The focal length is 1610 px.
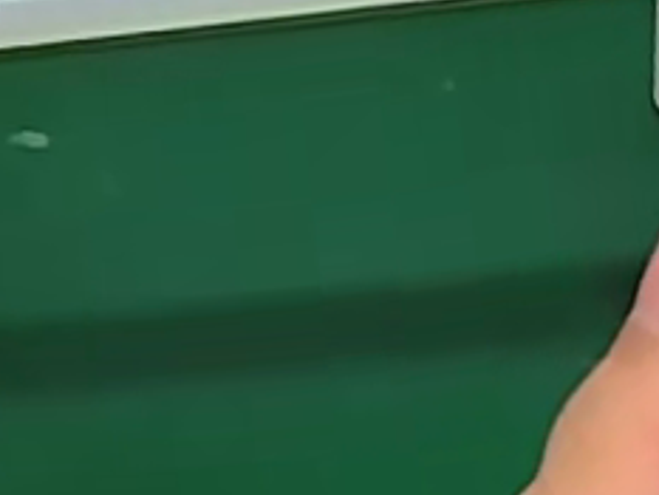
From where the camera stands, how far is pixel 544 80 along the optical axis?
0.70 m

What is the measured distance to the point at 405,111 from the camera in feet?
2.36

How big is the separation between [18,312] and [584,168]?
0.27m

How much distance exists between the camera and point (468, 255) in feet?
2.41

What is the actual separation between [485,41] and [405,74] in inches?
1.50

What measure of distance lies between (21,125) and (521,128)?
220 millimetres

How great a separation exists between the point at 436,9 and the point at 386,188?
0.09m

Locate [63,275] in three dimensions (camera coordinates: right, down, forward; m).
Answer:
(-0.123, 0.013, 0.745)

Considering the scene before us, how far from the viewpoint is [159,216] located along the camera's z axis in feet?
2.43

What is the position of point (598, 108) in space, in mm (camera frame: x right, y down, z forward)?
(114, -59, 691)

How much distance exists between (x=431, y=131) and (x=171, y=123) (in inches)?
4.57

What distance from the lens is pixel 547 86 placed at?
27.43 inches

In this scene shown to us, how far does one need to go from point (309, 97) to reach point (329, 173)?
0.121 feet

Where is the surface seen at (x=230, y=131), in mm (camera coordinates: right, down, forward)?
(-44, -52, 731)

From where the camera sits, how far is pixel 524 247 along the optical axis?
2.377 ft

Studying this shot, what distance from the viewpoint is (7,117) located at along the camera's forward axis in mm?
715

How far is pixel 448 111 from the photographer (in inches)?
28.13

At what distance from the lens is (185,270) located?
74.9cm
